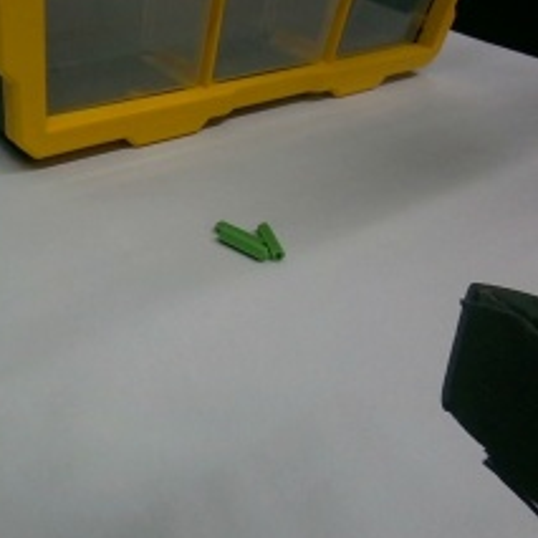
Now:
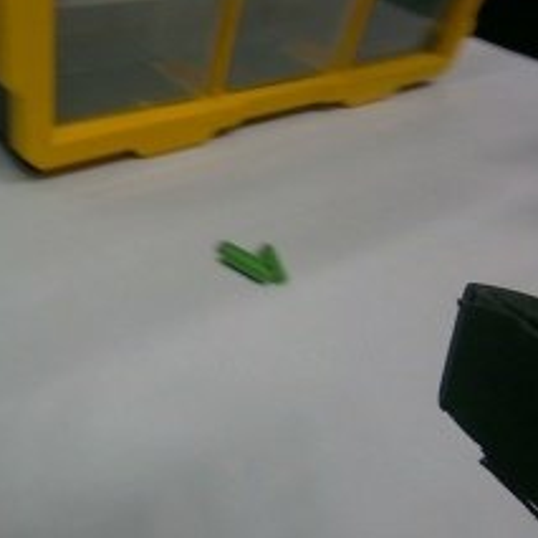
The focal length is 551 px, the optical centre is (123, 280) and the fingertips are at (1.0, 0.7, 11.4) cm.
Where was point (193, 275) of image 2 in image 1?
[189, 256]
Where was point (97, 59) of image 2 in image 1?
[88, 47]
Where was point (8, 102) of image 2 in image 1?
[2, 89]
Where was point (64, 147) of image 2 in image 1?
[58, 135]
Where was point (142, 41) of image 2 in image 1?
[132, 36]
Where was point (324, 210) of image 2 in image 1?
[318, 192]
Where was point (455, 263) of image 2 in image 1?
[450, 245]
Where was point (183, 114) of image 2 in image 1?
[175, 103]
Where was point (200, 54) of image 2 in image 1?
[190, 45]
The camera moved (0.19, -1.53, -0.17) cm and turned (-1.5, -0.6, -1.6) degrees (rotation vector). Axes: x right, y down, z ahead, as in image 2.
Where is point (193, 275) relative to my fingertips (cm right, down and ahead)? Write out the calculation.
In image 1: (189, 256)
Lens distortion: small
Without the rotation = (189, 256) rotated by (1.5, 0.6, 1.6) degrees = (196, 243)
Disparity in y = 243 - 275 = -32 px
Pixels from centre = 243 - 280 = -37 px
Depth = (focal length × move down - pixels from centre × move ahead) / disparity = (551 × (-1.53) - (-37) × (-0.17)) / (-32) = (-843.03 - 6.29) / (-32) = -849.32 / (-32) = 26.5 cm
Right of the camera = (x - centre x) × depth / focal length = (193 - 123) × 26.5 / 551 = 3.4 cm
Down from the camera = (y - centre y) × depth / focal length = (275 - 280) × 26.5 / 551 = -0.2 cm
Offset = (right, down, depth) - fingertips = (3.4, -0.2, 26.5) - (1.0, 0.7, 11.4) = (2.4, -0.9, 15.1) cm
Between the fingers? no
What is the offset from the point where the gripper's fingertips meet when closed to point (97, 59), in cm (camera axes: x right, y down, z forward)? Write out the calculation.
In image 1: (88, 47)
Lens distortion: small
Without the rotation = (88, 47) rotated by (1.5, 0.6, 1.6) degrees = (100, 29)
Disparity in y = 29 - 59 = -30 px
Pixels from centre = 29 - 280 = -251 px
Depth = (focal length × move down - pixels from centre × move ahead) / disparity = (551 × (-1.53) - (-251) × (-0.17)) / (-30) = (-843.03 - 42.67) / (-30) = -885.7 / (-30) = 29.5 cm
Right of the camera = (x - centre x) × depth / focal length = (97 - 123) × 29.5 / 551 = -1.4 cm
Down from the camera = (y - centre y) × depth / focal length = (59 - 280) × 29.5 / 551 = -11.8 cm
Offset = (right, down, depth) - fingertips = (-1.4, -11.8, 29.5) - (1.0, 0.7, 11.4) = (-2.4, -12.5, 18.1) cm
Between the fingers? no
